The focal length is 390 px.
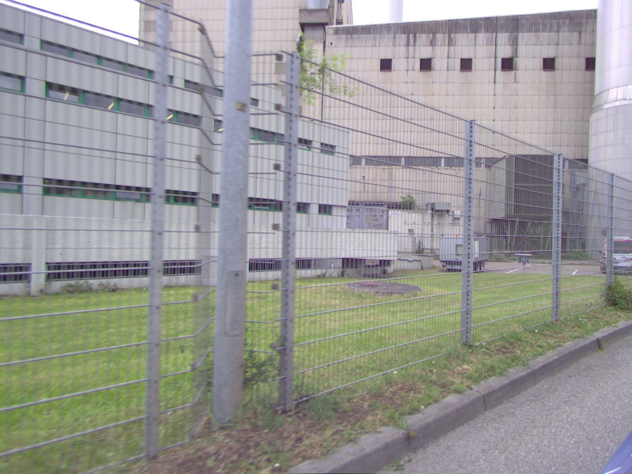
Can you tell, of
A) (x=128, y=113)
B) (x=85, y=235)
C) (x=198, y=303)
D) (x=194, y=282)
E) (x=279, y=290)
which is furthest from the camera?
(x=194, y=282)

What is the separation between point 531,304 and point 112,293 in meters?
13.0

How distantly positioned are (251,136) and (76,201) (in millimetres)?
18732

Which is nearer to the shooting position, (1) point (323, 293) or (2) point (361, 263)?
(1) point (323, 293)

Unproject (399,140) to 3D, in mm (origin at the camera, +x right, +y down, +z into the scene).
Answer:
(751, -840, 3483)

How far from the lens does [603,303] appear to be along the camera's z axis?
7.22 metres

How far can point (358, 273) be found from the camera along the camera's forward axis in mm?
22098

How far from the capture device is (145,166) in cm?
1979

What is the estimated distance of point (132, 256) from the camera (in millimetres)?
15205

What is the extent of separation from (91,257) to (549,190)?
14492 millimetres

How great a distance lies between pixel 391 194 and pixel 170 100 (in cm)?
4838

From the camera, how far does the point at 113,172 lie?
1892 cm

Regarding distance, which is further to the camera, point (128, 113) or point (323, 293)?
point (323, 293)

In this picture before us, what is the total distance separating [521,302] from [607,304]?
191 centimetres

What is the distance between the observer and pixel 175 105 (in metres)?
2.28

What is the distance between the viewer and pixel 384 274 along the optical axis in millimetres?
22936

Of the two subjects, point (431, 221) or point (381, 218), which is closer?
point (431, 221)

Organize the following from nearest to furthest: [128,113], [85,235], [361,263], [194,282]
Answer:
[128,113] < [85,235] < [194,282] < [361,263]

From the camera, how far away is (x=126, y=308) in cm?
991

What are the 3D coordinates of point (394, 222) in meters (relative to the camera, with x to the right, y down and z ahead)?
(9.12, -1.66, 44.95)

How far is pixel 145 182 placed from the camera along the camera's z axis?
64.8 feet

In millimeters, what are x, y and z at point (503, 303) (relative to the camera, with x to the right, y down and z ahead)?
(4260, 1448, 8726)

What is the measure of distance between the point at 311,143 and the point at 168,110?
3.31 ft
